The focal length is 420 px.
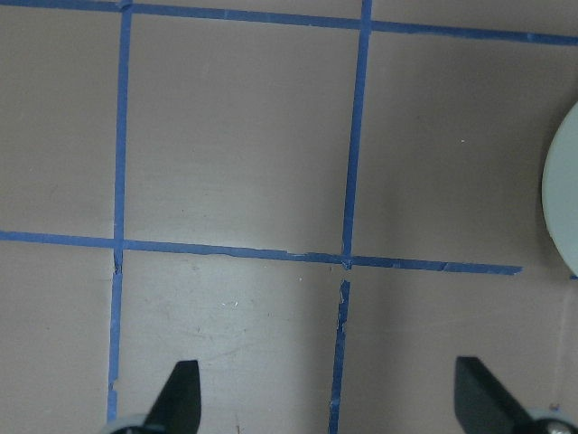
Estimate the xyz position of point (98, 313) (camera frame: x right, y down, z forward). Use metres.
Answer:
(-0.205, 0.101, 0.446)

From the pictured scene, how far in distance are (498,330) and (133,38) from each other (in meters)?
0.486

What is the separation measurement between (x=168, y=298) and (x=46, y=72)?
0.862 ft

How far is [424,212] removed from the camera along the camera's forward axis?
43.6 centimetres

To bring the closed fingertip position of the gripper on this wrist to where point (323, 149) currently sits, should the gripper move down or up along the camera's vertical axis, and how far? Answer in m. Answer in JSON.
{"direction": "up", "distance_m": 0.129}

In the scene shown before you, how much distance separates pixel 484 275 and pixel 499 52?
0.228 m

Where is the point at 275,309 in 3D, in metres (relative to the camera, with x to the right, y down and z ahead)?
(-0.016, 0.097, 0.445)

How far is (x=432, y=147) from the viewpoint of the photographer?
0.431 meters

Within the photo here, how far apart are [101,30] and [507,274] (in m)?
0.487

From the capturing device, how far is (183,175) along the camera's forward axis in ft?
1.423

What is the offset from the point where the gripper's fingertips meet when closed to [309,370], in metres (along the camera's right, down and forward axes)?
(0.007, 0.106, 0.291)

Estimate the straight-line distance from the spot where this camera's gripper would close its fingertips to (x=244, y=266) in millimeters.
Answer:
288

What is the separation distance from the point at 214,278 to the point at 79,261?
0.468 feet

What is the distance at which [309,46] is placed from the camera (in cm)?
42.3

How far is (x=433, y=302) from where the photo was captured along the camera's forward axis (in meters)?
0.444

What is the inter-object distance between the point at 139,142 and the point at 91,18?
0.131 meters

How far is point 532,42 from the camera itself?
0.422m

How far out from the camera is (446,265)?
44.0 centimetres

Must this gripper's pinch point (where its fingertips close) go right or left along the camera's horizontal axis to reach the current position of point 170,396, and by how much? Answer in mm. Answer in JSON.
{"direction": "left", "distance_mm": 47}

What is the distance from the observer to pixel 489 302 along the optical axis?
0.444 meters

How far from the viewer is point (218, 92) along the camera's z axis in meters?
0.427

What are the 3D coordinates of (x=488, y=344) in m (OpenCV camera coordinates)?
(0.211, 0.134, 0.448)
